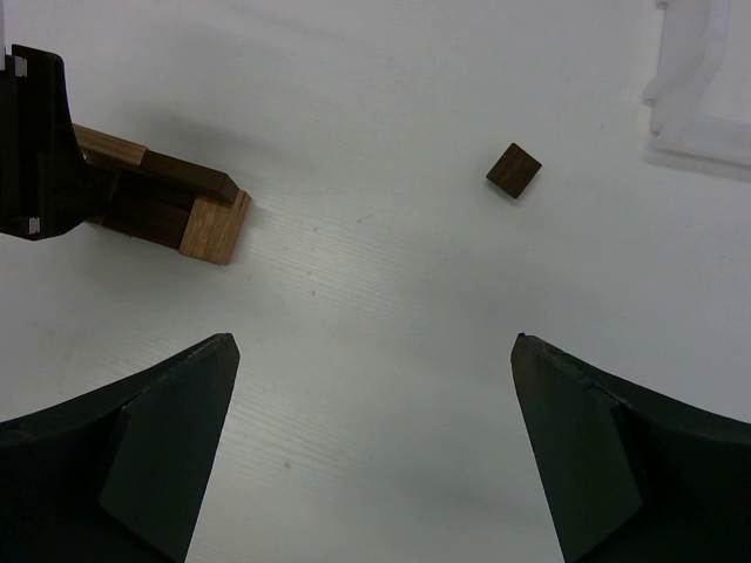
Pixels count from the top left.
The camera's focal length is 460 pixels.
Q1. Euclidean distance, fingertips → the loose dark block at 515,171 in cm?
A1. The straight-line distance between the gripper tips and the loose dark block at 515,171 is 25.7 centimetres.

